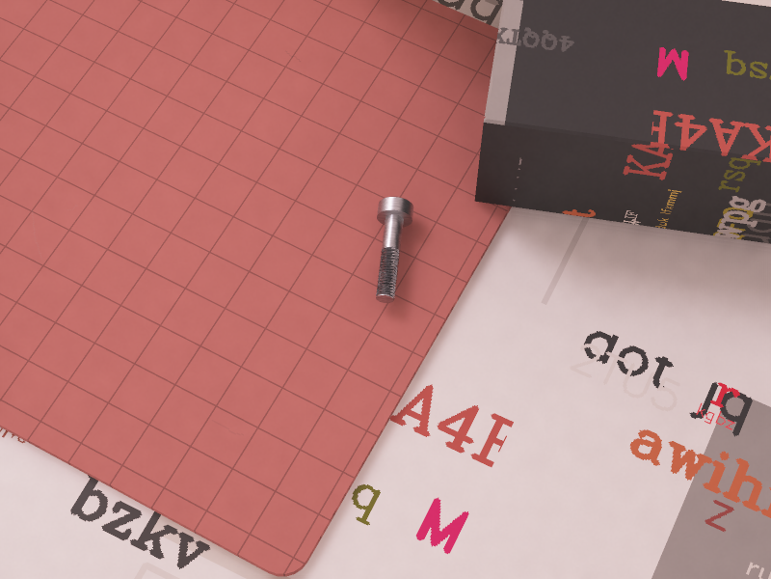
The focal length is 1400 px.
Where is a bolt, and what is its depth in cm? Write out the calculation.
Location: (394, 224)
Edges: (394, 300), (395, 196)
Span in the image = √((395 - 394)² + (300 - 196)²) = 104 px
True span ≈ 3.4 cm
Distance from the camera = focal length · true span / span in the image = 1400 · 3.4 / 104 = 45.8 cm
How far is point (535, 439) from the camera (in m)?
0.42
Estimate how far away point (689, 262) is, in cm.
44.9
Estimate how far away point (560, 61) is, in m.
0.42
